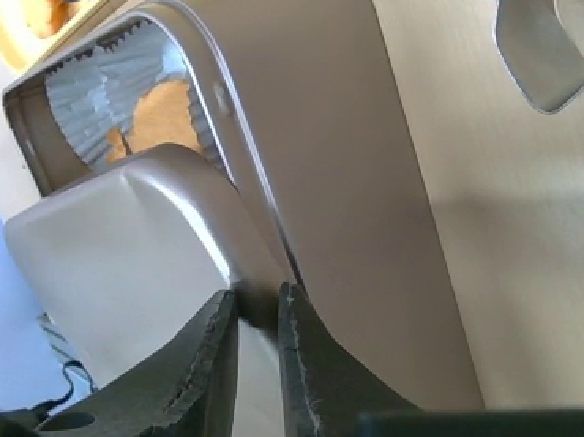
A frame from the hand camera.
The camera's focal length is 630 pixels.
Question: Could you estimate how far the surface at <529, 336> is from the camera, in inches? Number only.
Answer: 6.9

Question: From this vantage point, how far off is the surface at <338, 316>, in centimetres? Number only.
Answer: 16.3

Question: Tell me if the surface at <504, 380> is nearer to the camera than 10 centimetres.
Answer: nope

